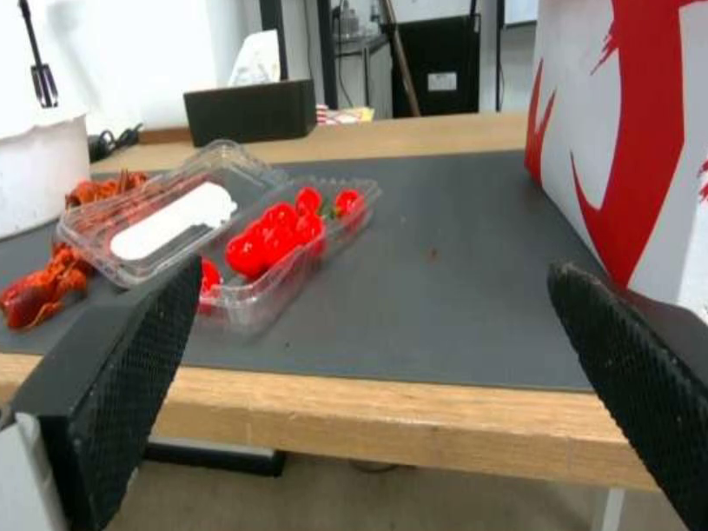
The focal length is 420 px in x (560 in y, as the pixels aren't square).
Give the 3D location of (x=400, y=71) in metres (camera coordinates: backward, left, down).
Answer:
(-2.686, -0.291, -0.928)

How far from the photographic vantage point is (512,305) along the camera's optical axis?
0.28 metres

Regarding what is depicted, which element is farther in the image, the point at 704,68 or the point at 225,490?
the point at 225,490

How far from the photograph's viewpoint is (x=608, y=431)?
7.65 inches

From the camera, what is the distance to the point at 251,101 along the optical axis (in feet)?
2.53

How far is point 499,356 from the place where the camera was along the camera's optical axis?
0.24 metres

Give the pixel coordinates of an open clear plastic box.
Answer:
[248,233]

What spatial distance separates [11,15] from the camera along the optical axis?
2.934 feet

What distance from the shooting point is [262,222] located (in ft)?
1.25

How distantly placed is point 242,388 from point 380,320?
9.4 cm

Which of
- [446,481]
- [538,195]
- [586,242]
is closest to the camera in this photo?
[586,242]

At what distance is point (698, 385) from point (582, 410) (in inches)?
5.65

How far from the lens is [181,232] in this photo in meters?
0.37

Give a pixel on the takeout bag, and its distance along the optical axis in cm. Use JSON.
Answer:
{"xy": [658, 111], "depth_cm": 21.5}

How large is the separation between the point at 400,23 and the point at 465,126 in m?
2.12

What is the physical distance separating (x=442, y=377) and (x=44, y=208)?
20.17 inches

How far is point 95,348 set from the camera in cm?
8.0

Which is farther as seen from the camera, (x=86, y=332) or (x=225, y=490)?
(x=225, y=490)

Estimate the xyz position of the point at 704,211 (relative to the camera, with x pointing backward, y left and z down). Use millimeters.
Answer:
(-191, -155, -18)
